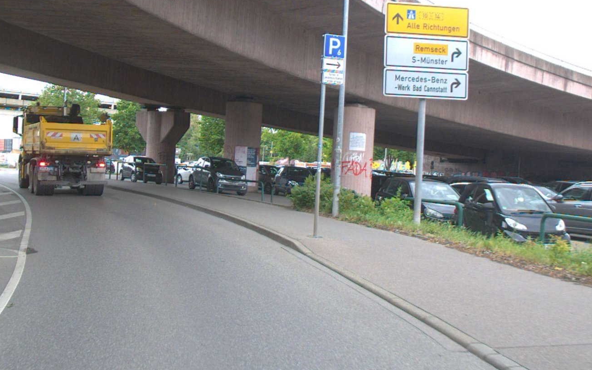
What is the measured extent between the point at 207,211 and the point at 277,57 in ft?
34.4

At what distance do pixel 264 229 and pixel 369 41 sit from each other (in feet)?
62.6

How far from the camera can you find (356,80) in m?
34.3

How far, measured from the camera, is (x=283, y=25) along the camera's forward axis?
96.4ft

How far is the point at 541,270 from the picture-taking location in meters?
10.3

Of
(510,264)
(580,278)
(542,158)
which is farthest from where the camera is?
(542,158)

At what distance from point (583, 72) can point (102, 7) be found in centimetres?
2959

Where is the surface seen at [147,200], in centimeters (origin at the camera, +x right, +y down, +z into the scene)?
(-511, 50, 2494)

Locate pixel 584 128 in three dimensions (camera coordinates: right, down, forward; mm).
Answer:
(19004, -3579, 49342)

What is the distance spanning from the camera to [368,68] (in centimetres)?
3506

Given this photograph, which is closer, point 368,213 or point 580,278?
point 580,278

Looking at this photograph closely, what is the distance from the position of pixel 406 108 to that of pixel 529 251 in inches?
1069

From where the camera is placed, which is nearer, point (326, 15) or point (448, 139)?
point (326, 15)

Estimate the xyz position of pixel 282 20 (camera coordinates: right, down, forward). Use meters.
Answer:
(-0.54, -6.33, 29.37)

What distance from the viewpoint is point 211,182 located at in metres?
32.1

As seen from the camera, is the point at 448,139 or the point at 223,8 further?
the point at 448,139

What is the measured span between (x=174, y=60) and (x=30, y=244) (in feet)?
63.1

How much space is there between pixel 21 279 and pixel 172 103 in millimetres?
39013

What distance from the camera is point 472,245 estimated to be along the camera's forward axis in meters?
12.9

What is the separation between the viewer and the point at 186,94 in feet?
158

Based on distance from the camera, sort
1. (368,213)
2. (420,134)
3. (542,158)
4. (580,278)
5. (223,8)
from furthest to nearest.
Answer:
(542,158) → (420,134) → (223,8) → (368,213) → (580,278)

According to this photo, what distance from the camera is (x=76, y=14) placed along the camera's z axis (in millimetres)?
23509

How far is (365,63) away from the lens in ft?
114
